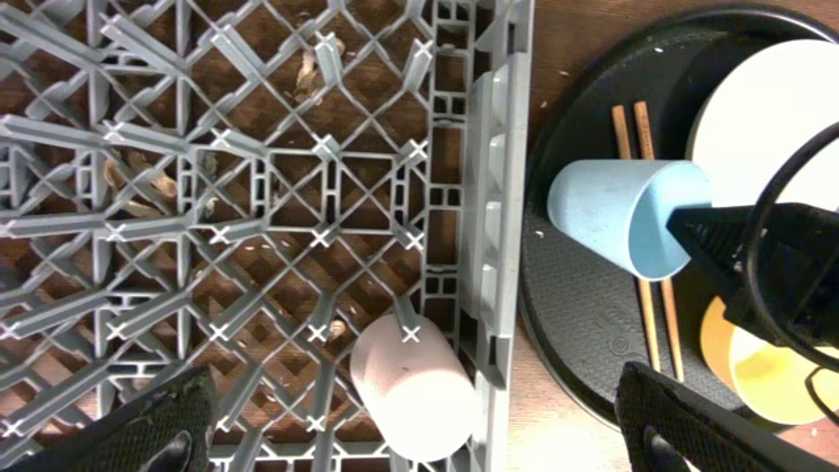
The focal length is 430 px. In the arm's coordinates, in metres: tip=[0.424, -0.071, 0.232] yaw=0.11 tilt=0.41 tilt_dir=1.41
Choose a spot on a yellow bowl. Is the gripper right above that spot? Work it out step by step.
Yellow bowl: pixel (762, 369)
Spot straight below the gripper: (383, 262)
Offset right in the image ≈ 0.334 m
Offset up in the image ≈ -0.097 m
Image right, in the arm's axes = (cos(yaw), sin(yaw)) = (cos(0.11), sin(0.11)) = (0.994, 0.110)
Image up, in the arm's axes = (-sin(yaw), cos(yaw)) = (-0.110, 0.994)
Move = offset right × image right + offset up × image up = 0.334 × (0.994, 0.110) + (-0.097) × (-0.110, 0.994) = (0.343, -0.060) m
New position = tip + move = (0.424, -0.071) + (0.343, -0.060) = (0.767, -0.131) m
Distance to move = √(0.343² + (-0.060)²) = 0.348 m
Lined up (within 0.02 m)? 0.348 ≥ 0.02, so no
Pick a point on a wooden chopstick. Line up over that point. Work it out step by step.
Wooden chopstick: pixel (619, 117)
Spot straight below the gripper: (383, 262)
Offset right in the image ≈ 0.186 m
Offset up in the image ≈ 0.116 m
Image right, in the arm's axes = (cos(yaw), sin(yaw)) = (cos(0.11), sin(0.11)) = (0.994, 0.110)
Image up, in the arm's axes = (-sin(yaw), cos(yaw)) = (-0.110, 0.994)
Move = offset right × image right + offset up × image up = 0.186 × (0.994, 0.110) + 0.116 × (-0.110, 0.994) = (0.172, 0.136) m
New position = tip + move = (0.424, -0.071) + (0.172, 0.136) = (0.596, 0.065) m
Distance to move = √(0.172² + 0.136²) = 0.219 m
Lined up already (within 0.02 m)? 0.219 ≥ 0.02, so no
